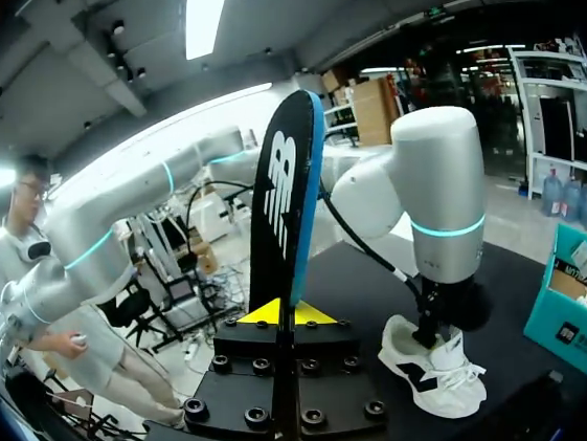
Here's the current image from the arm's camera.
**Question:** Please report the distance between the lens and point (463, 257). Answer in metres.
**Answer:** ~0.19 metres

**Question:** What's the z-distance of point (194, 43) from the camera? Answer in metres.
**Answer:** ~1.44 metres

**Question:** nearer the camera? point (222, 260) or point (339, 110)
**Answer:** Point (222, 260)

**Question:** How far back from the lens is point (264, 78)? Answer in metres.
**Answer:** ~4.42 metres

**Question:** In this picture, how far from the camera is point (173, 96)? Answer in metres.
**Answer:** ~3.77 metres

